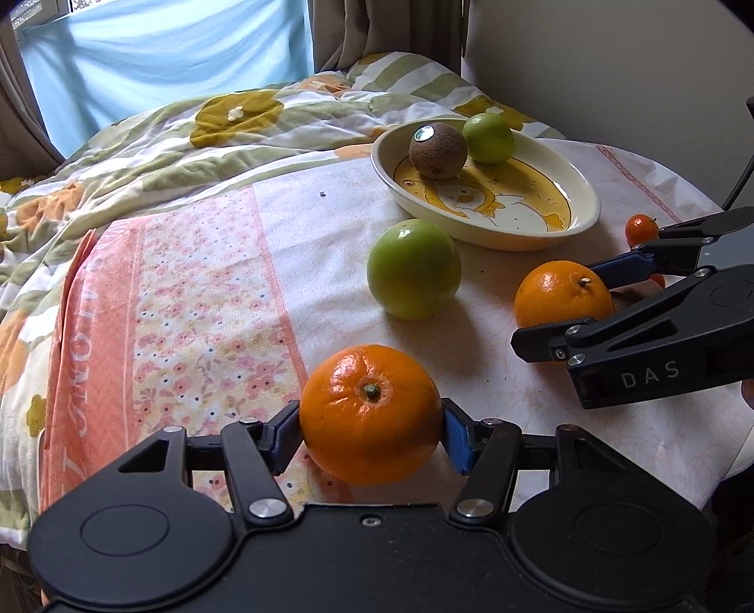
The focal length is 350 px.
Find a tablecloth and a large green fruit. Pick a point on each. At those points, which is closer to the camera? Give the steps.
Tablecloth: at (330, 245), depth: about 24.3 cm
Large green fruit: at (413, 268), depth: about 17.6 cm
Comparison: 17.6 < 24.3
Closer to the camera: large green fruit
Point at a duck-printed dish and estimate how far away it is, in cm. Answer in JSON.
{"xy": [585, 208], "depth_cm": 24.3}
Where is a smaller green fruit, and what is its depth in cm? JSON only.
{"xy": [488, 138], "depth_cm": 27.5}
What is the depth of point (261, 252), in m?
0.240
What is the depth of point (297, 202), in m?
0.275
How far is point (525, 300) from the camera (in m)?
0.173
